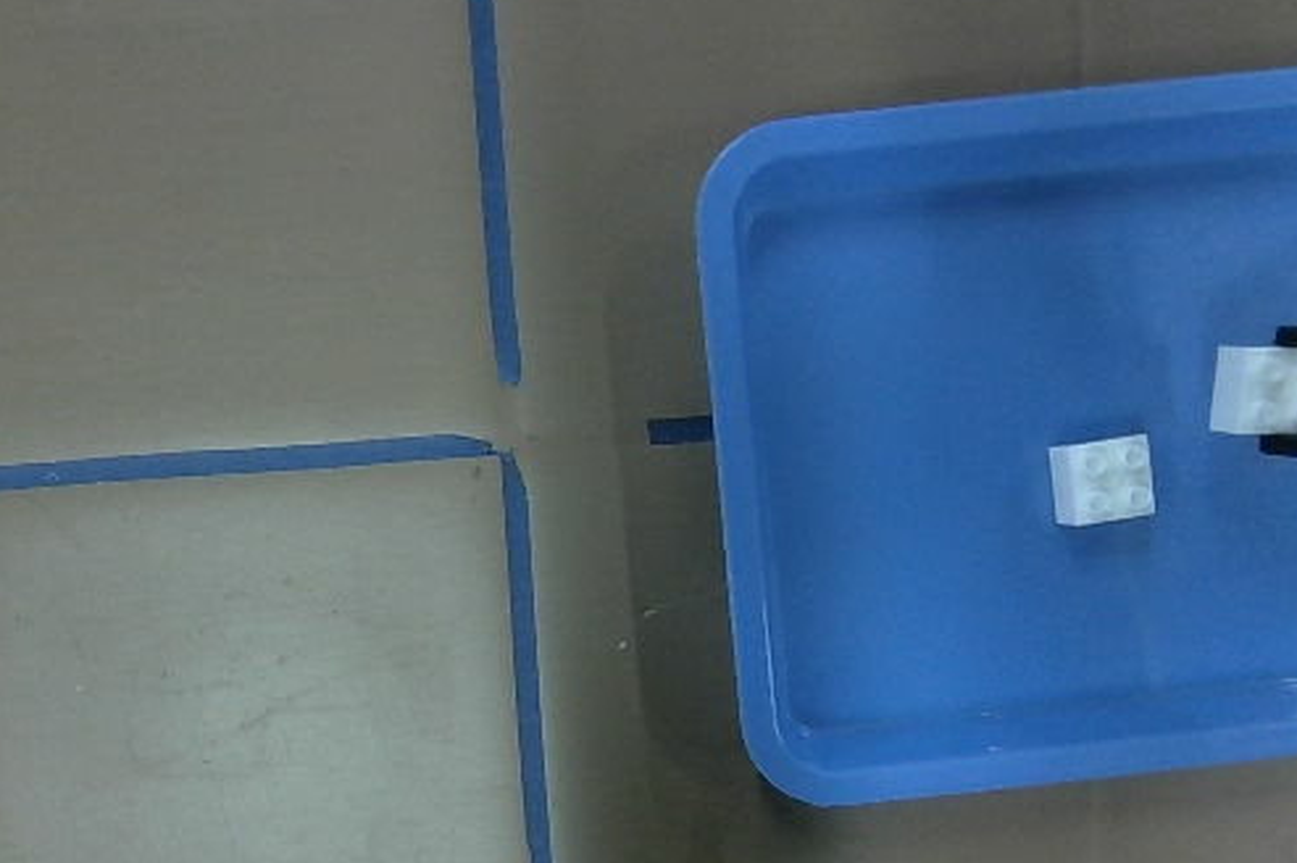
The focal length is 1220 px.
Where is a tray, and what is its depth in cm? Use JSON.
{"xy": [964, 288], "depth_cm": 49.5}
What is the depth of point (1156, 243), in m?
0.494
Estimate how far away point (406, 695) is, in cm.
51.1
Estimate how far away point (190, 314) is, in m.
0.493
